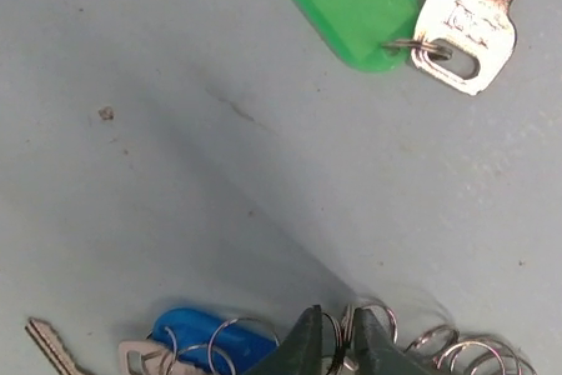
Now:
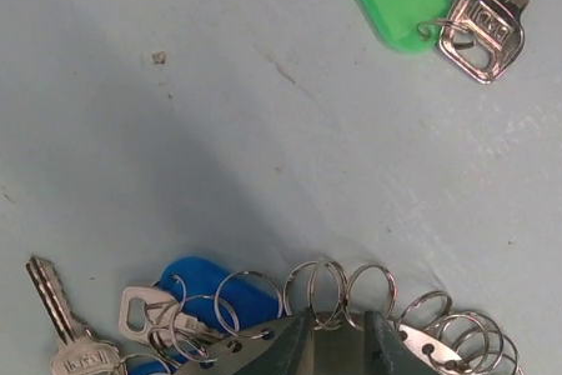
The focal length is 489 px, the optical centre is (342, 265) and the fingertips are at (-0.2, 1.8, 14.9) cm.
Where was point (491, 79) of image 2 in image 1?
[479, 88]
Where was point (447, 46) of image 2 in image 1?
[422, 58]
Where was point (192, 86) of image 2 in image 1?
[147, 139]
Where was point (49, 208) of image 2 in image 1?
[33, 273]
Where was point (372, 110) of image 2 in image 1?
[344, 140]
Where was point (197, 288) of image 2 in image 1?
[189, 338]
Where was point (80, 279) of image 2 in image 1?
[78, 335]
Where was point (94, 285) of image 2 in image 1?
[92, 340]
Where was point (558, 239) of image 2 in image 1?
out of view
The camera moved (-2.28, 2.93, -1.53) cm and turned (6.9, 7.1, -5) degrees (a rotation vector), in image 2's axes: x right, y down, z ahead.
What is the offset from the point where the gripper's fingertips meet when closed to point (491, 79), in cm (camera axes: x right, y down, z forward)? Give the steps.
In image 1: (479, 88)
Lens distortion: small
With the camera's turn undone = (479, 88) rotated by (-6.9, -7.1, 5) degrees = (424, 165)
Shift in y = 165 − 79 = 86 px
Pixels from centre = 165 − 265 = -100 px
Depth = (focal length × move down − pixels from centre × move ahead) ÷ shift = (489 × 2.93 − (-100) × (-1.53)) ÷ 86 = (1432.77 − 153) ÷ 86 = 1279.77 ÷ 86 = 14.9 cm
Right of the camera = (x − centre x) × depth ÷ focal length = (491 − 342) × 14.9 ÷ 489 = 4.5 cm
Down from the camera = (y − centre y) × depth ÷ focal length = (79 − 265) × 14.9 ÷ 489 = -5.7 cm
Offset = (right, down, depth) − fingertips = (4.5, -5.7, 14.9) − (-0.2, 1.8, 14.9) = (4.7, -7.5, 0.0) cm
Is that point where the fingertips would close? no
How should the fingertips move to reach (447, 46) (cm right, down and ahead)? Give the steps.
In image 1: (422, 58)
Lens distortion: small
With the camera's turn undone = (422, 58) rotated by (-6.9, -7.1, 5) degrees = (373, 131)
Shift in y = 131 − 46 = 85 px
Pixels from centre = 131 − 265 = -134 px
Depth = (focal length × move down − pixels from centre × move ahead) ÷ shift = (489 × 2.93 − (-134) × (-1.53)) ÷ 85 = (1432.77 − 205.02) ÷ 85 = 1227.75 ÷ 85 = 14.4 cm
Right of the camera = (x − centre x) × depth ÷ focal length = (447 − 342) × 14.4 ÷ 489 = 3.1 cm
Down from the camera = (y − centre y) × depth ÷ focal length = (46 − 265) × 14.4 ÷ 489 = -6.4 cm
Offset = (right, down, depth) − fingertips = (3.1, -6.4, 14.4) − (-0.2, 1.8, 14.9) = (3.3, -8.2, -0.5) cm
Is that point where the fingertips would close? no
